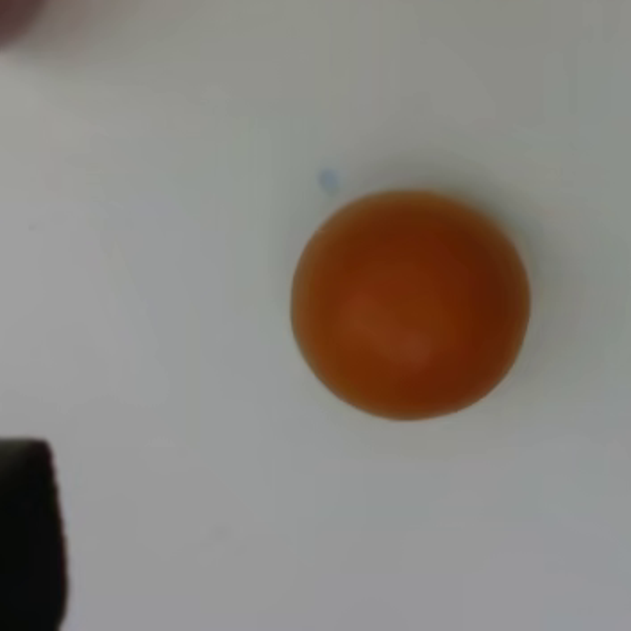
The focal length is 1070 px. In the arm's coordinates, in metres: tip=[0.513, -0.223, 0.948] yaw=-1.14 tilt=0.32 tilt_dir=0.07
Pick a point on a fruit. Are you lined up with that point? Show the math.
Fruit: pixel (408, 302)
Going straight down, the gripper lands at: (372, 269)
Gap right in the image ≈ 0.008 m
Gap up in the image ≈ -0.008 m
Image right, in the arm's axes = (cos(yaw), sin(yaw)) = (cos(-1.14), sin(-1.14)) = (0.418, -0.909)
Image up, in the arm's axes = (-sin(yaw), cos(yaw)) = (0.909, 0.418)
Move = gap right × image right + gap up × image up = 0.008 × (0.418, -0.909) + (-0.008) × (0.909, 0.418) = (-0.004, -0.011) m
Target = tip + move = (0.513, -0.223) + (-0.004, -0.011) = (0.509, -0.234) m
Length of the move = √((-0.004)² + (-0.011)²) = 0.012 m
Lined up (within 0.02 m)? 0.012 < 0.02, so yes
